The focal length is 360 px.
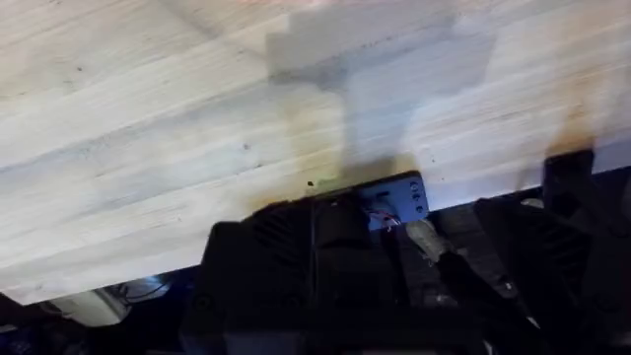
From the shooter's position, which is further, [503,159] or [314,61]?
[503,159]

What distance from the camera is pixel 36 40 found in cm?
30.3

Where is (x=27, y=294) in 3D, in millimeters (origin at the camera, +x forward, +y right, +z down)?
(556, -442, 175)

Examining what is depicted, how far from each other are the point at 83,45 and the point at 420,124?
1.022ft

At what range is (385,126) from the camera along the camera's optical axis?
35.6 cm

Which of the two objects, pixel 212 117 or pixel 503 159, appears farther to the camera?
pixel 503 159

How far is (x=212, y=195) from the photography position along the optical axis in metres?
0.42

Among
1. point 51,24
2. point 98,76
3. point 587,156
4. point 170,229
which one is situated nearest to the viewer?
point 51,24

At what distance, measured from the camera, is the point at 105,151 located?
1.239 feet

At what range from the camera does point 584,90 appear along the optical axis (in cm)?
32.9

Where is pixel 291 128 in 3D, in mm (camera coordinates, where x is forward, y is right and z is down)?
(358, -21, -52)

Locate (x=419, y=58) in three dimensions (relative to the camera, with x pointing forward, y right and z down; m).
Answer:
(0.312, 0.093, -0.106)

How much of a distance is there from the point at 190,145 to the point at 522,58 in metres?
0.32

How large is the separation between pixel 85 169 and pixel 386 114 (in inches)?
12.94

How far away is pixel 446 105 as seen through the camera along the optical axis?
340 mm

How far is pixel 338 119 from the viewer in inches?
13.83

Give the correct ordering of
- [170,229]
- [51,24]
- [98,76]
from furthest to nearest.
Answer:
[170,229] → [98,76] → [51,24]

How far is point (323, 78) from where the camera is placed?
1.062ft

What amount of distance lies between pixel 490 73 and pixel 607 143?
0.16 metres

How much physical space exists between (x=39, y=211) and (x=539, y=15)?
1.843ft

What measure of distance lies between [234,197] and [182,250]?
13.0 centimetres

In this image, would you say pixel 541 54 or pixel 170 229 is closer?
pixel 541 54

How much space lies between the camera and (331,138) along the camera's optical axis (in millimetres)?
366
